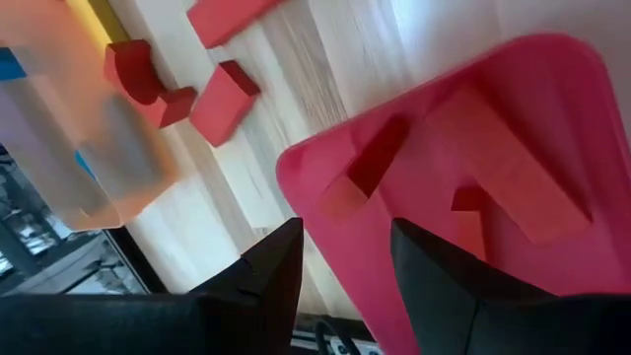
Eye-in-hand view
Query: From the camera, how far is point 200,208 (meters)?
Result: 0.315 m.
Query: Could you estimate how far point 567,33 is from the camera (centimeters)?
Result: 13.1 cm.
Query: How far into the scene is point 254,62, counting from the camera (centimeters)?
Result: 20.6 cm.
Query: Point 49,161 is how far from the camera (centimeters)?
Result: 33.5 cm.
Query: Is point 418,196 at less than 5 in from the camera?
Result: No.
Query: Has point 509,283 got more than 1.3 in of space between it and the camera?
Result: Yes.
